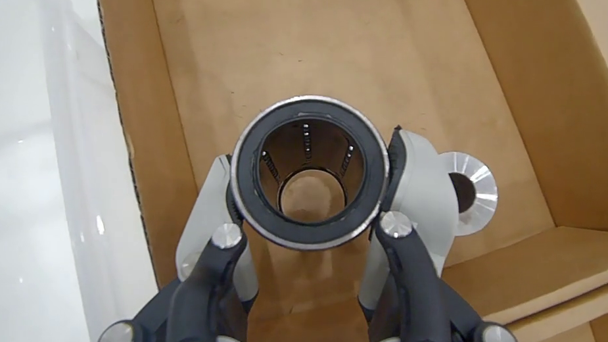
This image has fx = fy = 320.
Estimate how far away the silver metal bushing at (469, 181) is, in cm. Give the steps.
Actual size ≈ 3.4 cm
Endpoints: (464, 153), (480, 230)
Apparent size = √((480 - 464)² + (230 - 153)²) = 79 px
Distance from the camera = focal length × actual size / apparent size = 320 × 3.4 / 79 = 13.8 cm
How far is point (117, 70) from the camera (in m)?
0.14
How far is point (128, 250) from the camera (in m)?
0.11
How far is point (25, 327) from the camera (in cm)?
17.9
